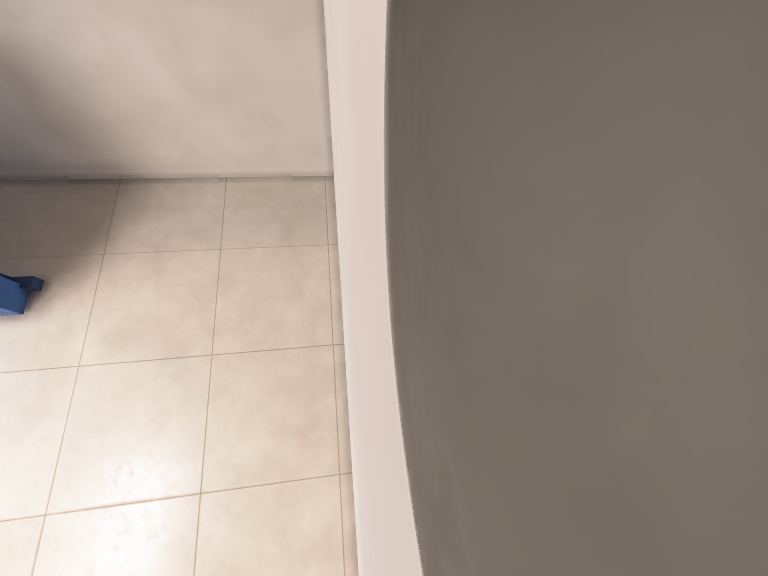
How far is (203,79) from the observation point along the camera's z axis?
141.4 centimetres

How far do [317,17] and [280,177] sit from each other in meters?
0.951

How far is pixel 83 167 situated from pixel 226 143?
838mm

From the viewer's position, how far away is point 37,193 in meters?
1.818

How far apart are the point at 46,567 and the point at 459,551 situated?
5.631 feet

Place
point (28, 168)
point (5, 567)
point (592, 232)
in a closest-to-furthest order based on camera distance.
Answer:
1. point (592, 232)
2. point (5, 567)
3. point (28, 168)

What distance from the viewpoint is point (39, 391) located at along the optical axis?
146.9 cm

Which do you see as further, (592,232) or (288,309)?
(288,309)

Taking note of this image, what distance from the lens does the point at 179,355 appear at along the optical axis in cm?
158.8

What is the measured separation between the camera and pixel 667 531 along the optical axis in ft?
0.655

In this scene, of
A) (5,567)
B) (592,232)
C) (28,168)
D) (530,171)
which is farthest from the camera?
(28,168)

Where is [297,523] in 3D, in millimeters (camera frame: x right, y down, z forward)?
(-377, 1026, 1392)

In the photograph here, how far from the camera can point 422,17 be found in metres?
0.631

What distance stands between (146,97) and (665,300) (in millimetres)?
1991

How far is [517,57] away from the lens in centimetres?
32.6

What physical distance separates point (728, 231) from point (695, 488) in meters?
0.144

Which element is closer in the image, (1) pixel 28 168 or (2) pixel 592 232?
(2) pixel 592 232

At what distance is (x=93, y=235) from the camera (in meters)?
1.763

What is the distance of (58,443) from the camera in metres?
1.406

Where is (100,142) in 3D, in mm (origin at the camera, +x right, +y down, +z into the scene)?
(-1471, -755, 1658)

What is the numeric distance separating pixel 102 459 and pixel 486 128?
1.941m

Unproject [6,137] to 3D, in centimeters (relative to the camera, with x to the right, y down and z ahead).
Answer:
(-186.1, -74.2, 157.6)

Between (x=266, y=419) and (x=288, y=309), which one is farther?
(x=288, y=309)
